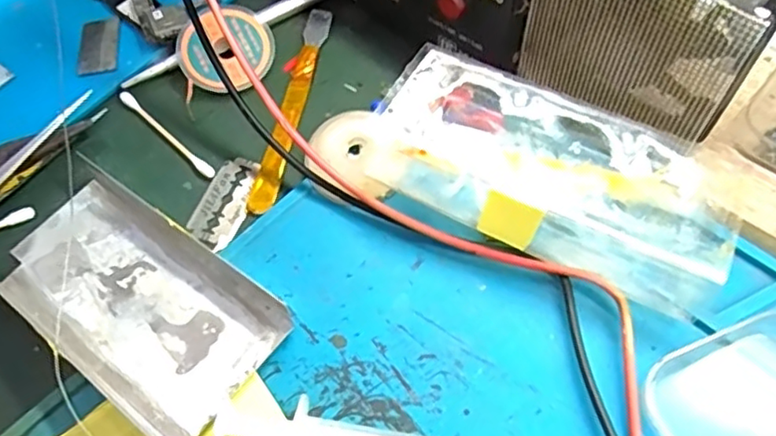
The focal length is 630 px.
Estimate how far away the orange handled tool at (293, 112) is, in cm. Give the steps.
Edge pixels: (320, 9), (255, 215)
Actual size across the line of sight ≈ 10.2 cm
Size in the image = √((320 - 255)² + (215 - 9)²) = 216 px
Distance = focal length · actual size / size in the image = 630 · 10.2 / 216 = 29.8 cm
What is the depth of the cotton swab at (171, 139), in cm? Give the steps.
Edge pixels: (120, 92), (213, 177)
Actual size across the line of sight ≈ 5.9 cm
Size in the image = √((213 - 120)² + (177 - 92)²) = 126 px
Distance = focal length · actual size / size in the image = 630 · 5.9 / 126 = 29.5 cm
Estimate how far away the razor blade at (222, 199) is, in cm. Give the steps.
Edge pixels: (251, 160), (203, 243)
Actual size across the line of sight ≈ 4.2 cm
Size in the image = √((251 - 203)² + (243 - 160)²) = 96 px
Distance = focal length · actual size / size in the image = 630 · 4.2 / 96 = 27.6 cm
